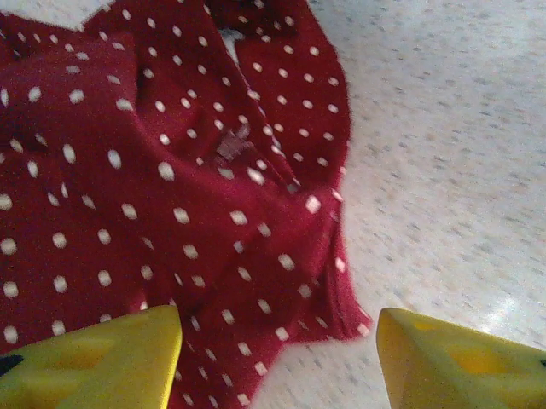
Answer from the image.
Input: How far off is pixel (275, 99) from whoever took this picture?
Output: That's 0.159 m.
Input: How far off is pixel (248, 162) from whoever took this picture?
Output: That's 0.143 m.
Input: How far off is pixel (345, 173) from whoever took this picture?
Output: That's 0.159 m.
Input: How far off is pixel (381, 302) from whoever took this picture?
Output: That's 0.148 m.
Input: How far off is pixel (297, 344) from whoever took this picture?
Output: That's 0.147 m.
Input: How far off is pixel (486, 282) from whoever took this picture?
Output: That's 0.147 m.
